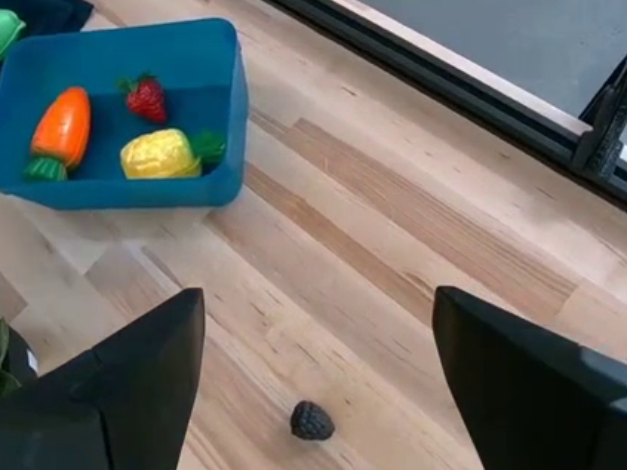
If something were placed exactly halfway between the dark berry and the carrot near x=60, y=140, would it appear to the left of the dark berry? yes
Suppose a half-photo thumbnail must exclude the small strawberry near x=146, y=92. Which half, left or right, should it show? right
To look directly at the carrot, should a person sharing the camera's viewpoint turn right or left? left
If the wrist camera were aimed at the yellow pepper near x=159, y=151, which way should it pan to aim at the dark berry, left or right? right
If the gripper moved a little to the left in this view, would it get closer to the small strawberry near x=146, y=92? yes
